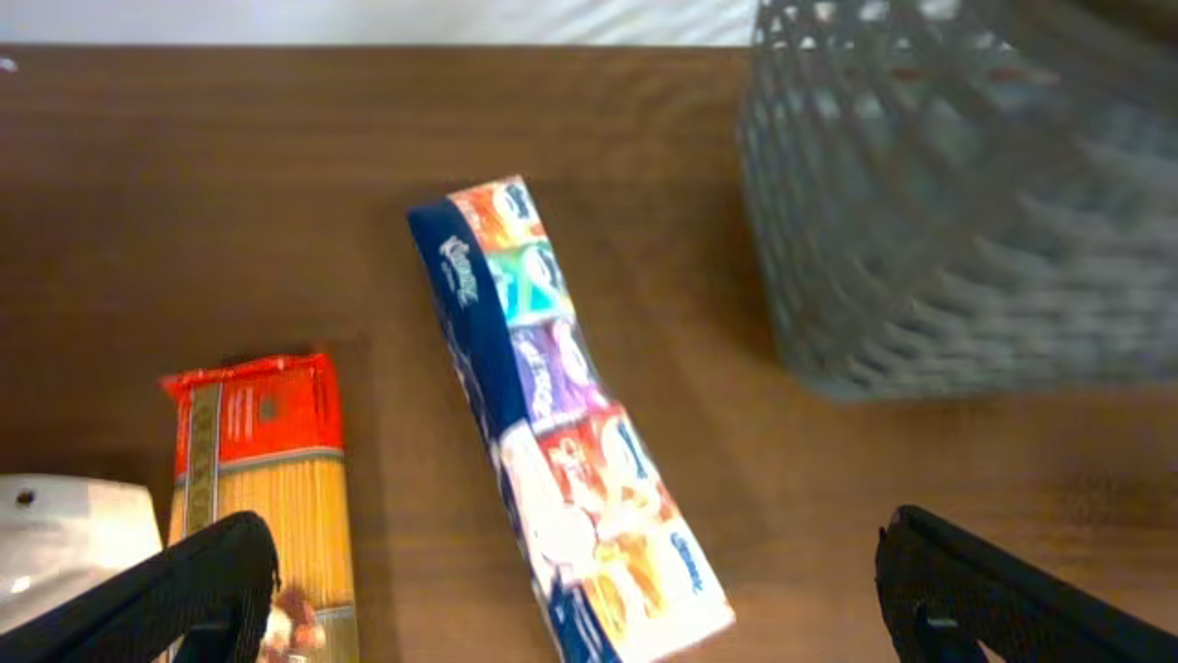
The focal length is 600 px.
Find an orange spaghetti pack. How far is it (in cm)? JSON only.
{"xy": [260, 431], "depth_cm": 30.5}
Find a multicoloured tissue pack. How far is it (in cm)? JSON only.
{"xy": [628, 590], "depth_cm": 25.1}
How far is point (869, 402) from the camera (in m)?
0.357
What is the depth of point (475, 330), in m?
0.304
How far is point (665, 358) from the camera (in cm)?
36.8
